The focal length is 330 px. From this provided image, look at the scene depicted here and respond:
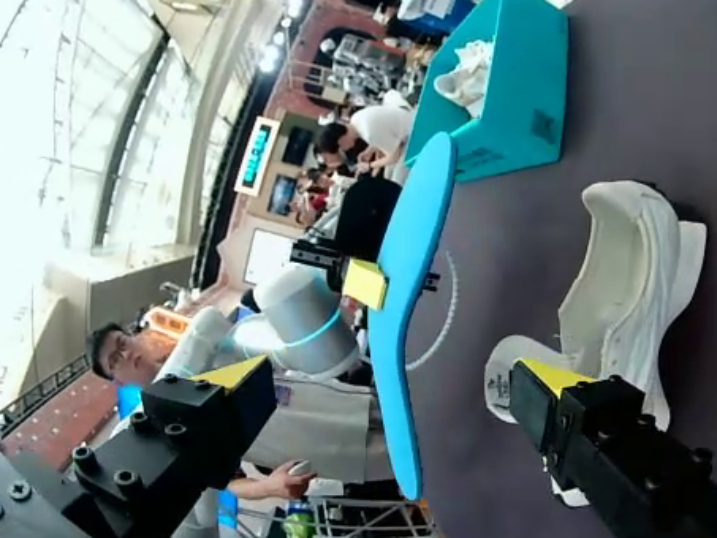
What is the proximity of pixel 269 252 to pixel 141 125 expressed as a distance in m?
3.93

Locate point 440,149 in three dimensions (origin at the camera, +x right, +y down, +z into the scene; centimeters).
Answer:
(5.0, -7.3, 19.0)

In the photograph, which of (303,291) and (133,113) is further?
(133,113)

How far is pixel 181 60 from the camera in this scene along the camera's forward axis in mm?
5221

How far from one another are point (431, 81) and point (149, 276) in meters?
6.74

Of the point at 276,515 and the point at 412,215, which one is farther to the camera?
the point at 276,515

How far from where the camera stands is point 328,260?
291mm

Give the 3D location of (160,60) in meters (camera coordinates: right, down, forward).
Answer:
(-4.230, -4.086, 4.956)

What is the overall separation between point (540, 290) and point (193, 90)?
740.1cm

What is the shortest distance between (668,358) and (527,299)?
23.7cm

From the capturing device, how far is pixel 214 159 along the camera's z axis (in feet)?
22.33

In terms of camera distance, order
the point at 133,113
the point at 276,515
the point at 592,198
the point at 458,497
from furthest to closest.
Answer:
the point at 133,113 → the point at 276,515 → the point at 458,497 → the point at 592,198

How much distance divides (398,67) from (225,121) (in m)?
4.30

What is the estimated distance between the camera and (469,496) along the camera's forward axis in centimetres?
41.1

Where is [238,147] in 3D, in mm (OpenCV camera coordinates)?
(-2828, -2712, 6971)

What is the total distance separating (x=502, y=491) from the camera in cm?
34.8

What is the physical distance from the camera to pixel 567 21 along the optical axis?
0.36 m

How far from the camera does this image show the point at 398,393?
0.627 ft

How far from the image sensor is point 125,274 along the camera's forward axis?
5.07 meters

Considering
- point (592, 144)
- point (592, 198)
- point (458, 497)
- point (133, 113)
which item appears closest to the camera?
point (592, 198)

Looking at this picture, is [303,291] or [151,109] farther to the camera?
[151,109]

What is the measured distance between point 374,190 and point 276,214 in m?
7.27

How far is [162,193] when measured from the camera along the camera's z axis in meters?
6.07
